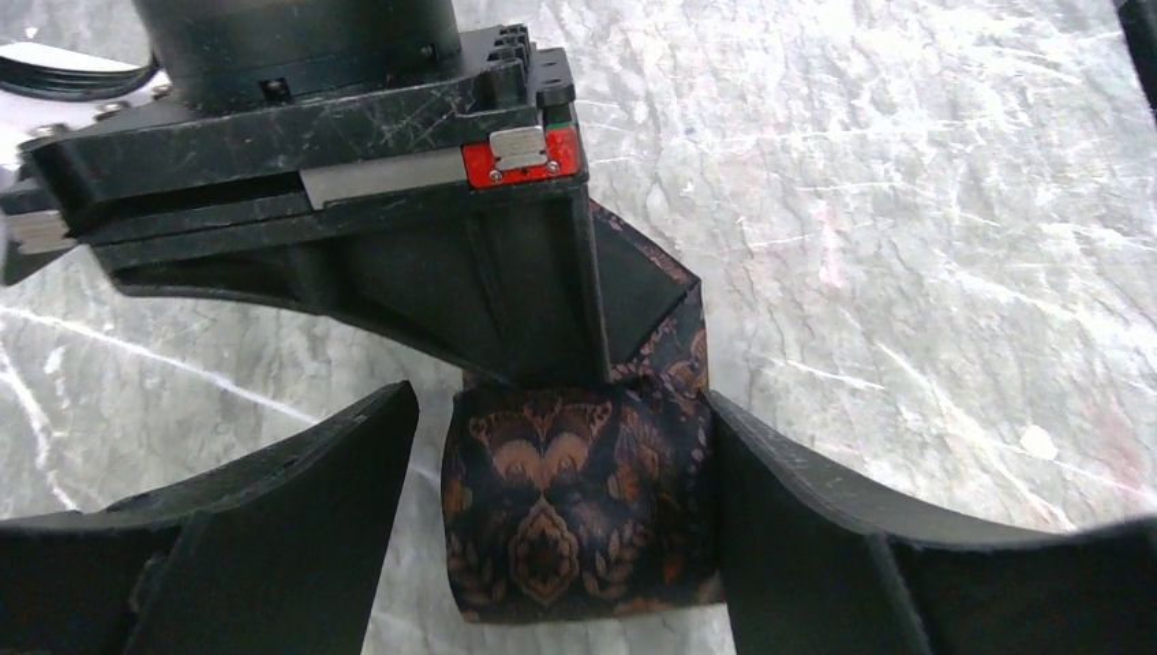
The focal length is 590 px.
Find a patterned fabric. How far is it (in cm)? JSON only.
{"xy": [576, 464], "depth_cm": 12.9}
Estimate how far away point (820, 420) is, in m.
0.184
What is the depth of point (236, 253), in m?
0.122
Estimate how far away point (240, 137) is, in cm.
9.5
